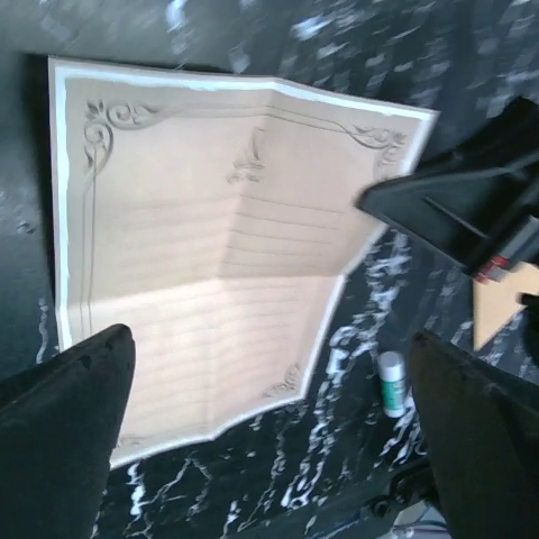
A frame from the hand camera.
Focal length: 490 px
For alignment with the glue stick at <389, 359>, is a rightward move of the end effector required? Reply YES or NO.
YES
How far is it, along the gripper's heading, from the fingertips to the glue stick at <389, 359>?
Along the gripper's pointing direction, the glue stick at <389, 359> lies ahead of the fingertips by 0.144 meters.
